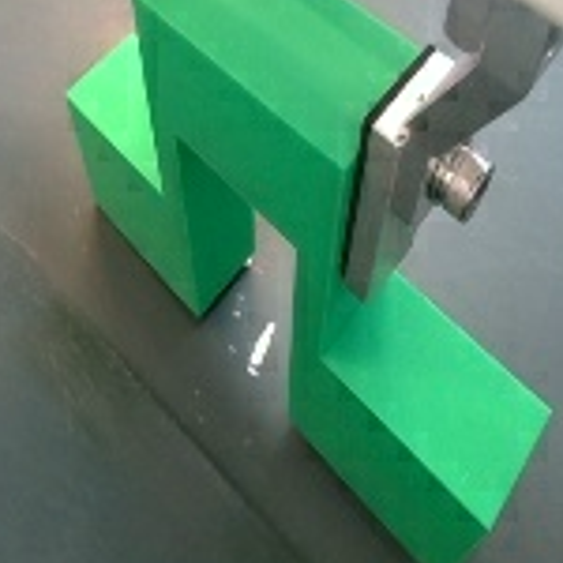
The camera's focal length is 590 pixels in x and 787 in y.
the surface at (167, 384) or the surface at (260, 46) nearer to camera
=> the surface at (260, 46)
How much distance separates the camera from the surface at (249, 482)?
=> 19.5 cm
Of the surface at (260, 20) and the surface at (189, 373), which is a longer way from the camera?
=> the surface at (189, 373)
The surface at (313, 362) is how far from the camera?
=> 16.3 cm
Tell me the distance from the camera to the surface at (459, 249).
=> 23.6 cm
